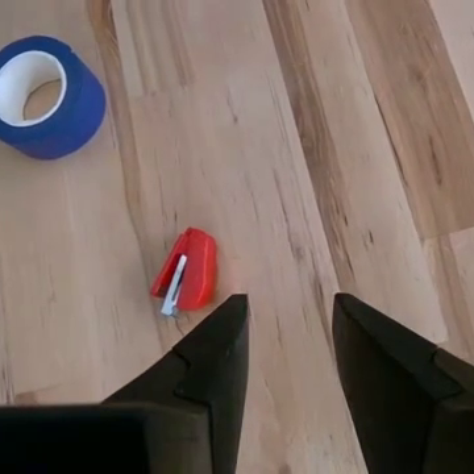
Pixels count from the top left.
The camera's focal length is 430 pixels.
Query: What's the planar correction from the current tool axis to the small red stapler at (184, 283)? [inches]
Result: Left: 1.7 in, then down: 1.5 in.
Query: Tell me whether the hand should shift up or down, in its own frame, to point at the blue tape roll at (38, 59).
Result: Up.
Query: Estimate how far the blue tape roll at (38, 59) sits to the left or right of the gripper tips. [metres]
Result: Left: 0.129 m.
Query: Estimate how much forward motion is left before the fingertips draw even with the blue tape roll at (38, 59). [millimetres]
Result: Around 154 mm.
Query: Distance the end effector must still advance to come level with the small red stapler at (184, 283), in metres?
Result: Around 0.088 m.
